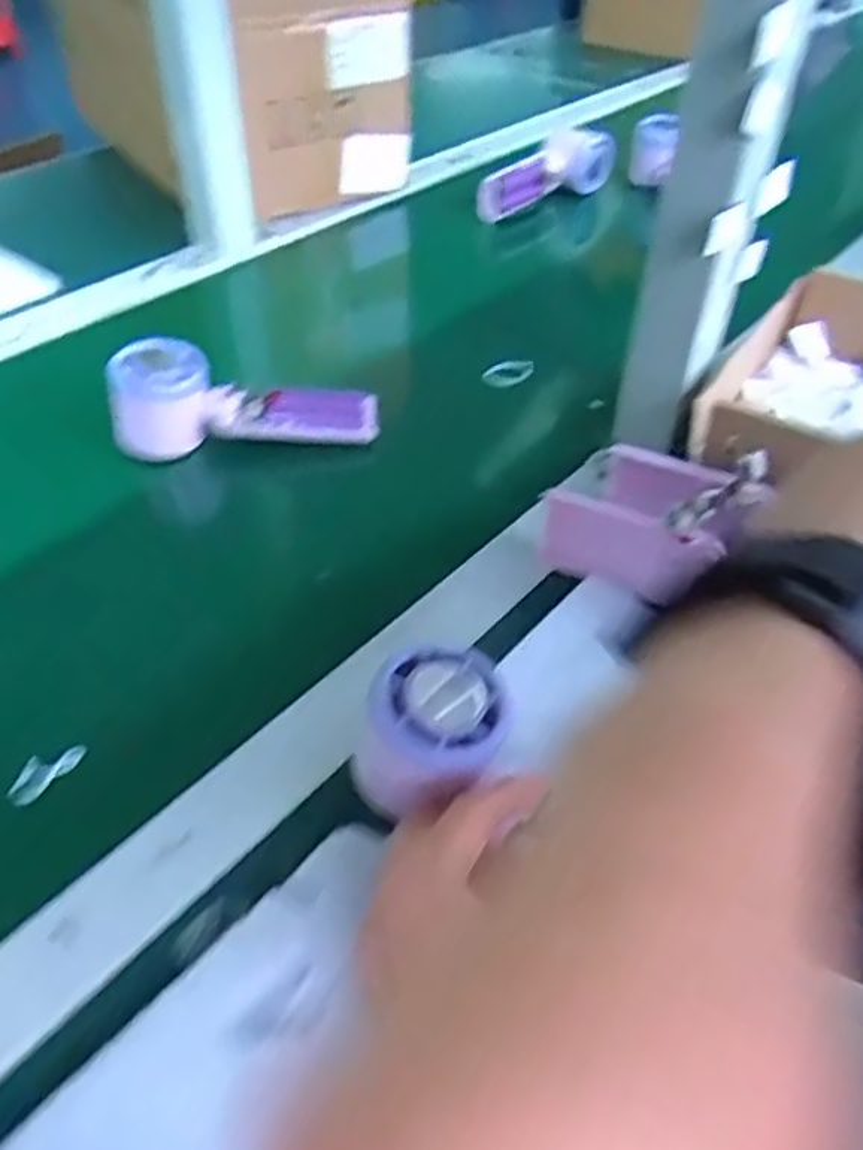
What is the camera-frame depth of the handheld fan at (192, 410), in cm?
54.3
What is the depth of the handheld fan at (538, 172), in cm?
84.4
